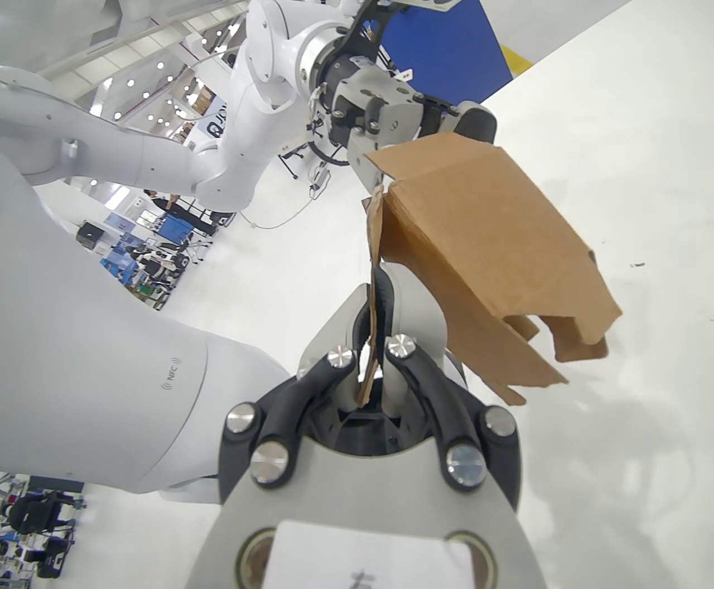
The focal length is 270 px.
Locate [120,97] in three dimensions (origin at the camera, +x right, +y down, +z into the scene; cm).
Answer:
(-446.8, -340.6, 427.6)

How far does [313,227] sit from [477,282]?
244.7 cm

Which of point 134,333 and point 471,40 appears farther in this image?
point 471,40

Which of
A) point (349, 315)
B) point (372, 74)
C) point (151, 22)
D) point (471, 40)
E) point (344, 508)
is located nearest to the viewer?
point (344, 508)

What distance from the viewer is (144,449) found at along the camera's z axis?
0.271m

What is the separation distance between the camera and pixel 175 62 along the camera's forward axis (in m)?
4.613

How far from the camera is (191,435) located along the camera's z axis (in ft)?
0.996

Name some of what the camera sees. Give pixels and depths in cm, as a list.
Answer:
- carton (491, 233): 11.8 cm

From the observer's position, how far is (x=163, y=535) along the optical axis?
1.644 meters

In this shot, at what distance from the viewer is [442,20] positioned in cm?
104.9

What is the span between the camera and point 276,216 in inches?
127.23

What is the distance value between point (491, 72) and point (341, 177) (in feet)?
5.157

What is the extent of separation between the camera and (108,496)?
226.5cm

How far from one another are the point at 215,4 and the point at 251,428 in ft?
24.198

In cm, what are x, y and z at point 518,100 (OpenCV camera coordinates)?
(28.5, -35.3, 49.1)

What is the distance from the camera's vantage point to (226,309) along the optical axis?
2.798 metres

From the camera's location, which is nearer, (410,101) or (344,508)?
(344,508)

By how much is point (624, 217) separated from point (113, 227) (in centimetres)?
561.7
